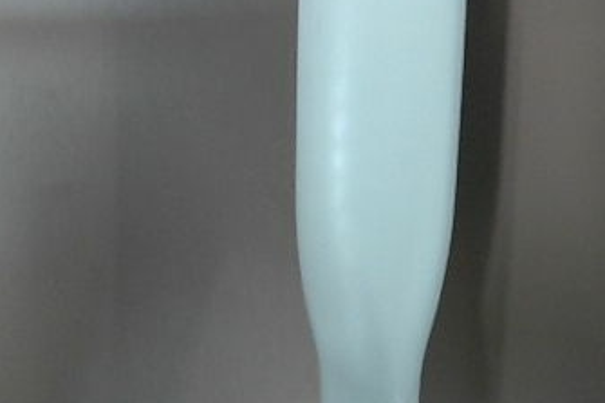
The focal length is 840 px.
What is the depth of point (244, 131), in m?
0.235
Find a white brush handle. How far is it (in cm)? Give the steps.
Location: (378, 80)
Edges: (297, 146), (457, 152)
Size in the image = sqrt((457 - 297)^2 + (152 - 146)^2) = 160 px
Real size ≈ 3.6 cm
Depth = focal length * real size / size in the image = 840 * 3.6 / 160 = 18.9 cm
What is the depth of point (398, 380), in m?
0.186
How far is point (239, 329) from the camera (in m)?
0.241
